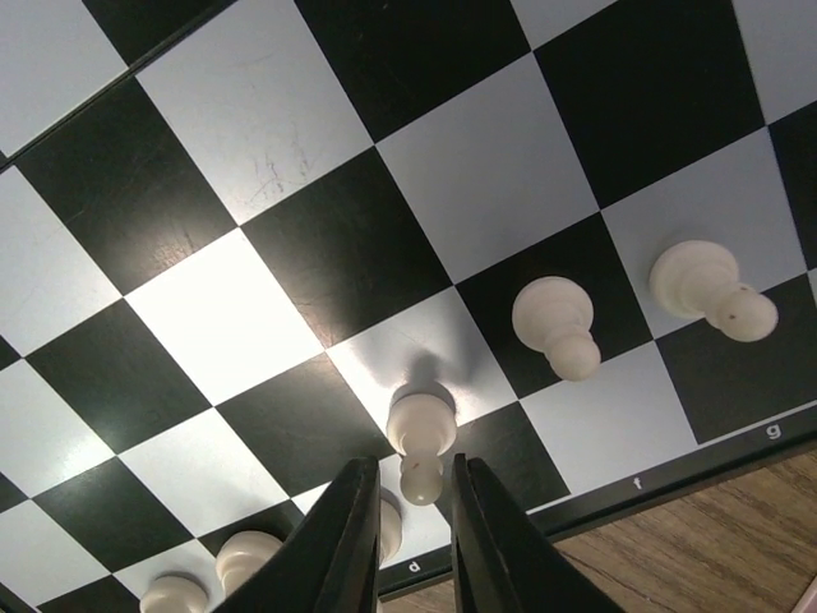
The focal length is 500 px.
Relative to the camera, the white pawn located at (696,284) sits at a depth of 0.091 metres.
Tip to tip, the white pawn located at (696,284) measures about 0.023 metres.
